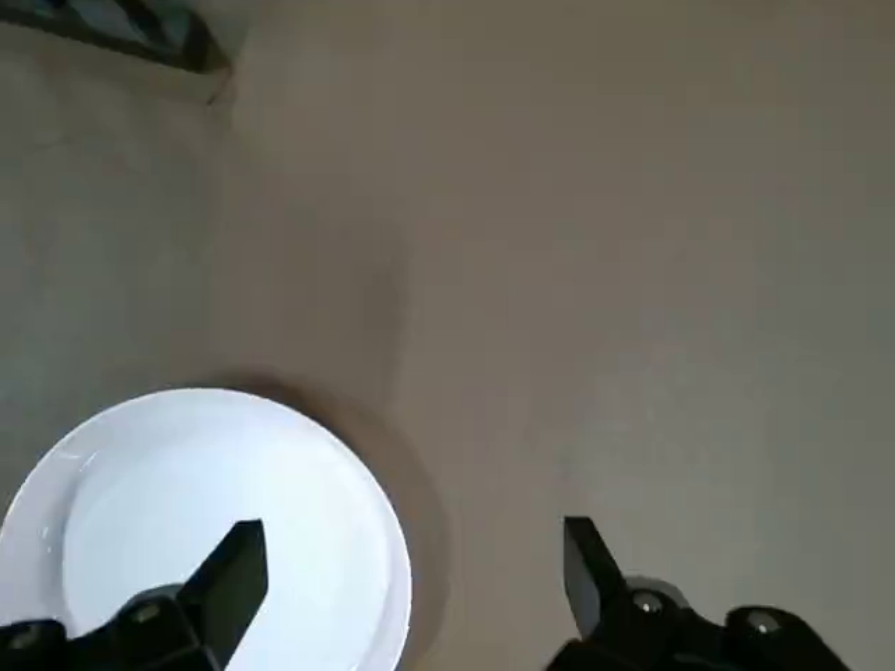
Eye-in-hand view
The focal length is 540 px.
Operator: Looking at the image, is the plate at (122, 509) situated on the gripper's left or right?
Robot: left
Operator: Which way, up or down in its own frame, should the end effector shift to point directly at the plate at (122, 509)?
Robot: down
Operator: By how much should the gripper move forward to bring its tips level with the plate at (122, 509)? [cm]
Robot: 9.5 centimeters
